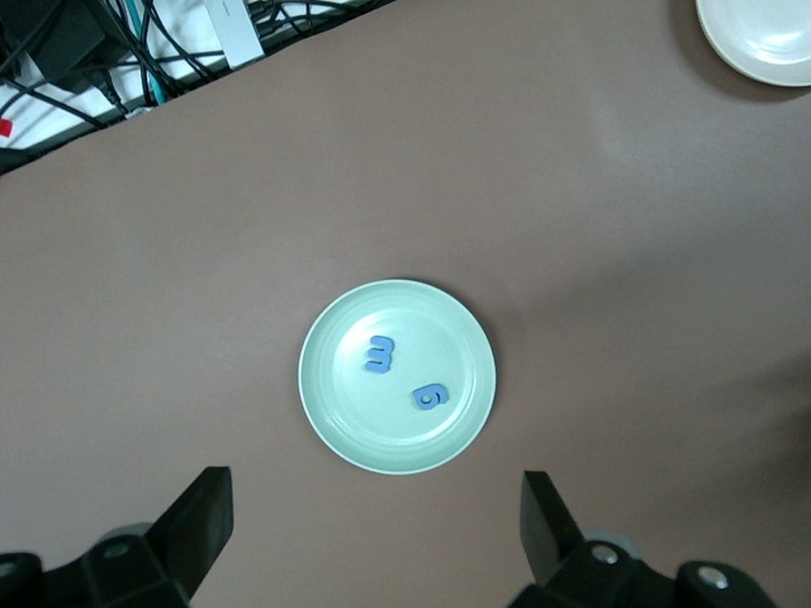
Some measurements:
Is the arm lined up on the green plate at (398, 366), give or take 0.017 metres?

no

